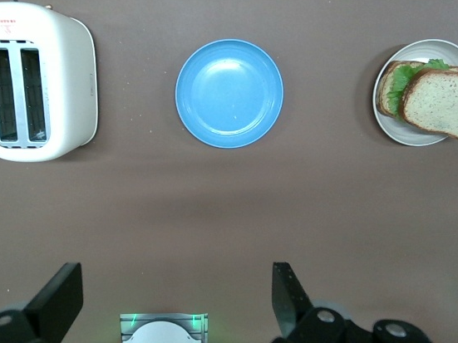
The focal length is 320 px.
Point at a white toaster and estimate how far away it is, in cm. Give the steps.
Location: (32, 65)
Endpoints: (31, 3), (31, 161)
Size in the image = 161 - 3 = 158 px
Actual size: about 21.8 cm
Distance = focal length * actual size / size in the image = 320 * 21.8 / 158 = 44.2 cm
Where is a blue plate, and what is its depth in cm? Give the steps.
Location: (230, 83)
Endpoints: (229, 39), (229, 148)
Size in the image = 148 - 39 = 109 px
Actual size: about 20.0 cm
Distance = focal length * actual size / size in the image = 320 * 20.0 / 109 = 58.7 cm
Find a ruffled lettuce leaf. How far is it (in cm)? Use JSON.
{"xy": [406, 72], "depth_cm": 57.9}
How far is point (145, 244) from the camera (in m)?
0.676
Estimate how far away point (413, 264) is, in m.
0.700
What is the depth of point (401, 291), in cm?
71.3
